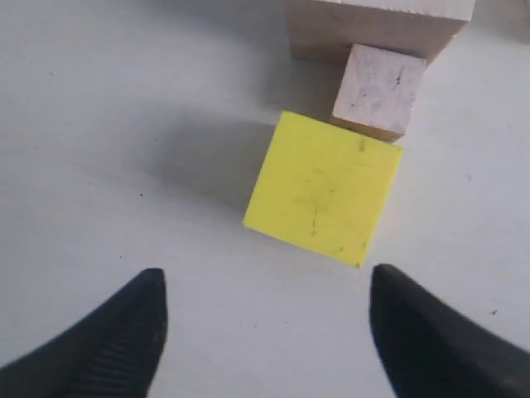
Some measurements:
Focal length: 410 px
Am I to the right of the tiny wood cube at <382, 80>, meaning I should slide left?
1) No
2) Yes
Answer: 1
How much should the hand move in the plane normal to the approach direction to point right at the yellow cube at <325, 182>?
1) left 3 centimetres; up 1 centimetre
2) right 3 centimetres; up 1 centimetre
Answer: 2
Where along the depth axis is the tiny wood cube at <382, 80>, counting from the camera?
1) 21 centimetres
2) 10 centimetres
3) 44 centimetres
Answer: 1
i need the depth for the yellow cube at <325, 182>
1) 8 centimetres
2) 19 centimetres
3) 5 centimetres
4) 12 centimetres
Answer: 2
